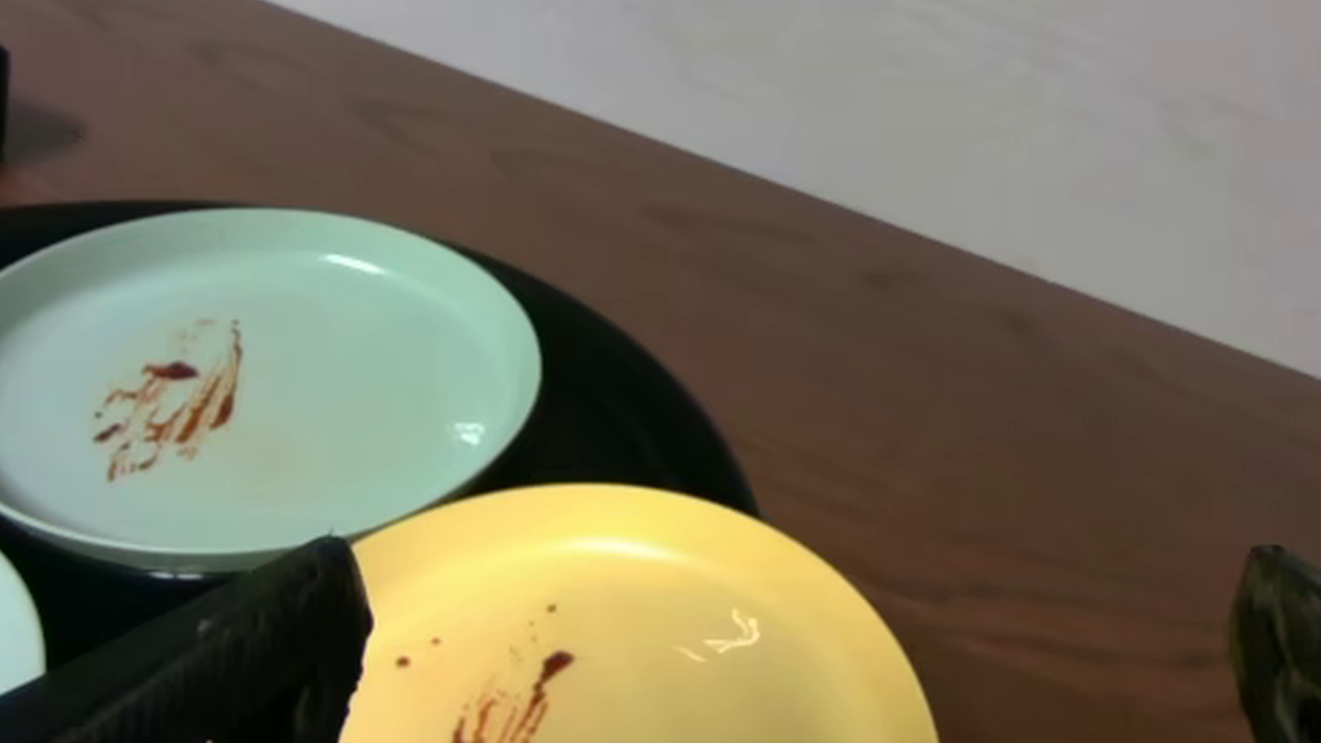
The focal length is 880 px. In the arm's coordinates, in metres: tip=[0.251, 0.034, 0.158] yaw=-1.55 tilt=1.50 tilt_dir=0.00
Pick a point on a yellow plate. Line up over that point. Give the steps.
Yellow plate: at (660, 684)
Where the gripper would land: below the image
Offset right in the image ≈ -0.002 m
Offset up in the image ≈ 0.092 m
Image right, in the arm's axes = (cos(yaw), sin(yaw)) = (cos(-1.55), sin(-1.55)) = (0.021, -1.000)
Image up, in the arm's axes = (-sin(yaw), cos(yaw)) = (1.000, 0.021)
Move = offset right × image right + offset up × image up = -0.002 × (0.021, -1.000) + 0.092 × (1.000, 0.021) = (0.092, 0.004) m
Target = tip + move = (0.251, 0.034) + (0.092, 0.004) = (0.343, 0.038) m
Distance to move = √(0.092² + 0.004²) = 0.092 m
Lined up before the move (within 0.02 m)? 0.092 ≥ 0.02, so no
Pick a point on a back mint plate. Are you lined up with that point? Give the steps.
Back mint plate: at (226, 370)
Where the gripper would land: below the image
Offset right in the image ≈ -0.169 m
Offset up in the image ≈ 0.190 m
Image right, in the arm's axes = (cos(yaw), sin(yaw)) = (cos(-1.55), sin(-1.55)) = (0.021, -1.000)
Image up, in the arm's axes = (-sin(yaw), cos(yaw)) = (1.000, 0.021)
Move = offset right × image right + offset up × image up = -0.169 × (0.021, -1.000) + 0.190 × (1.000, 0.021) = (0.186, 0.173) m
Target = tip + move = (0.251, 0.034) + (0.186, 0.173) = (0.437, 0.207) m
Distance to move = √(0.186² + 0.173²) = 0.254 m
Lined up (within 0.02 m)? 0.254 ≥ 0.02, so no
